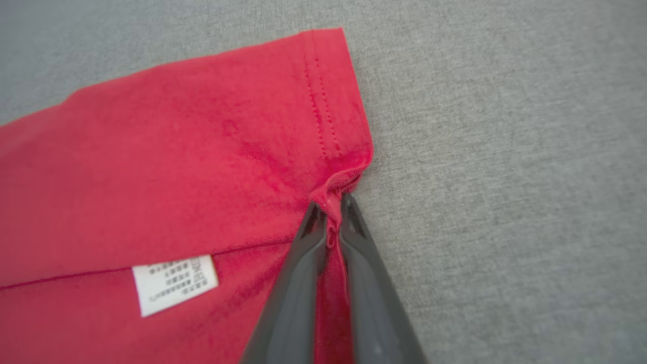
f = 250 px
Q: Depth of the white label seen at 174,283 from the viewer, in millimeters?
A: 90 mm
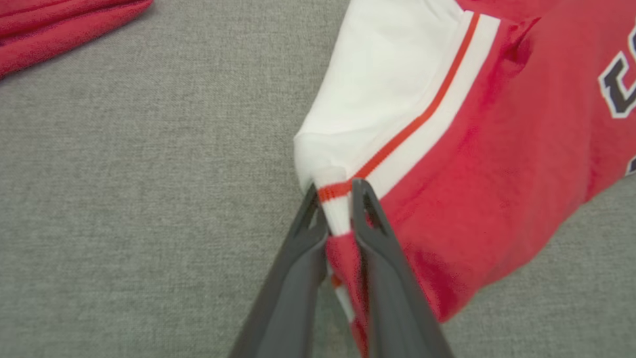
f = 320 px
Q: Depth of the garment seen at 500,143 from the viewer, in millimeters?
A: 126 mm
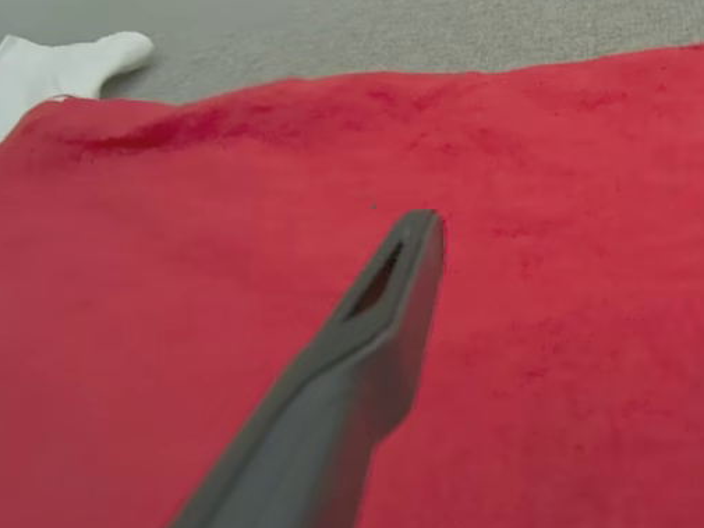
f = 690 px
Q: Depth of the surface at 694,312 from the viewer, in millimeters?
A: 126 mm
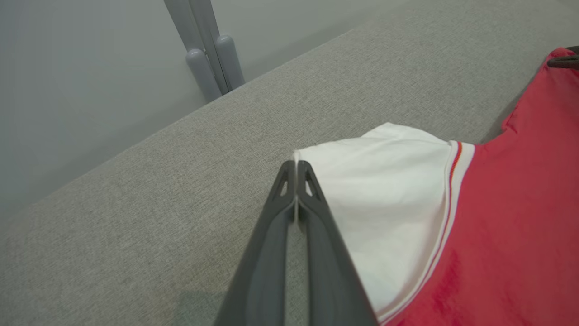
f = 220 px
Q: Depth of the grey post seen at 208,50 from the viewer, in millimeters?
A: 461 mm
